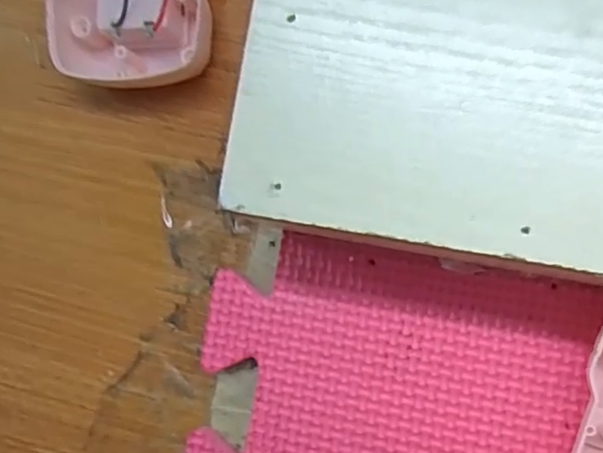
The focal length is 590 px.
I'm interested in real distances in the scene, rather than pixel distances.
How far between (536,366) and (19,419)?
0.189 m

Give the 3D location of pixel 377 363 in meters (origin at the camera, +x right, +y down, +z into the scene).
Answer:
(0.026, 0.045, 0.187)

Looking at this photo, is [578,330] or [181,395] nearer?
[578,330]

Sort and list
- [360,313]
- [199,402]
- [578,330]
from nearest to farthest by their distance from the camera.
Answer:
[578,330], [360,313], [199,402]

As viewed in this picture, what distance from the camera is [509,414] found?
0.173m

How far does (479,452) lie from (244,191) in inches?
4.24

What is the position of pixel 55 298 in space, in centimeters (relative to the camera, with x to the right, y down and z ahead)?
(-8.7, 2.8, 23.7)

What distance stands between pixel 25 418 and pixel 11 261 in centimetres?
5.9

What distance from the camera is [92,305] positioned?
0.231 metres

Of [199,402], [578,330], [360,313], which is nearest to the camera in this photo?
[578,330]

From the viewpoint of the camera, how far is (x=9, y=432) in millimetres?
235

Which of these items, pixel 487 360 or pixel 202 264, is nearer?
pixel 487 360

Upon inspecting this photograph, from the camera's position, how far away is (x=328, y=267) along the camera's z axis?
19.6 cm

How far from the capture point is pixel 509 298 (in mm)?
177

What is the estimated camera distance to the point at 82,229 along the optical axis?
237 mm

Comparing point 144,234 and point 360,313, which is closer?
point 360,313

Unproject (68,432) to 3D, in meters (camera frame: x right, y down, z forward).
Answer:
(-0.082, 0.077, 0.228)

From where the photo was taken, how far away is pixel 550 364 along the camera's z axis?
0.170 m

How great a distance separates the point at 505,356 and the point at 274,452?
3.26 inches

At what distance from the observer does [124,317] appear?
22.7 cm

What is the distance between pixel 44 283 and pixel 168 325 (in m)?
0.052

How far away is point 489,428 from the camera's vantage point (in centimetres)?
17.4

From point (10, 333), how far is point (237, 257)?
0.092 m
